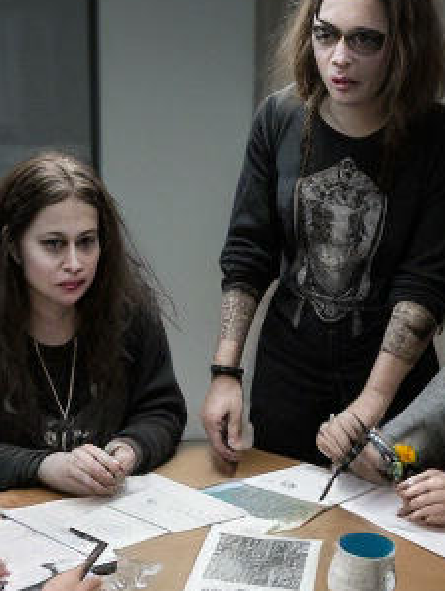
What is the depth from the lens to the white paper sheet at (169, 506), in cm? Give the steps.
Opposite edges: (111, 500), (243, 515)
Actual span across the line of sight ≈ 23.6 cm
Span in pixels = √((243 − 111)² + (515 − 500)²) = 133 px
Focal length ≈ 1030 px
Depth = focal length × actual span ÷ span in pixels = 1030 × 23.6 ÷ 133 = 182.8 cm
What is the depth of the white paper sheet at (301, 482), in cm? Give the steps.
Opposite edges: (244, 480), (375, 487)
Actual span across the line of sight ≈ 24.7 cm
Span in pixels = √((375 − 244)² + (487 − 480)²) = 131 px
Depth = focal length × actual span ÷ span in pixels = 1030 × 24.7 ÷ 131 = 194.2 cm
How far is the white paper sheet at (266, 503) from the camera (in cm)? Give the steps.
Opposite edges: (205, 489), (313, 519)
Actual span across the line of sight ≈ 19.8 cm
Span in pixels = √((313 − 205)² + (519 − 489)²) = 112 px
Depth = focal length × actual span ÷ span in pixels = 1030 × 19.8 ÷ 112 = 182.1 cm
